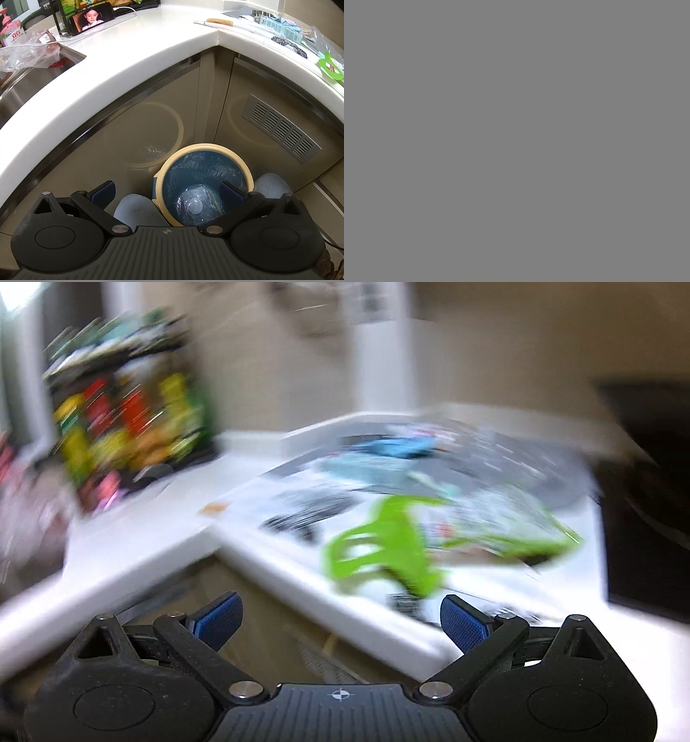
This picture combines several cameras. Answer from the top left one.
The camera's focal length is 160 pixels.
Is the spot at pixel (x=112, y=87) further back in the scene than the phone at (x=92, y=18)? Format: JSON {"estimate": false}
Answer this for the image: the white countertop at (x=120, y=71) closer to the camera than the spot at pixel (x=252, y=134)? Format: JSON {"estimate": true}
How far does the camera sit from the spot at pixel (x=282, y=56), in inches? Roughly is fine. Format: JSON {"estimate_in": 8}
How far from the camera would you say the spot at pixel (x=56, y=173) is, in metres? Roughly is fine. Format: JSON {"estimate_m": 0.20}
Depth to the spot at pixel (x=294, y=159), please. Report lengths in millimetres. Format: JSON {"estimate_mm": 334}
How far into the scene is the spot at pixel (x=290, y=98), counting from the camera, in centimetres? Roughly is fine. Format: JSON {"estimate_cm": 26}
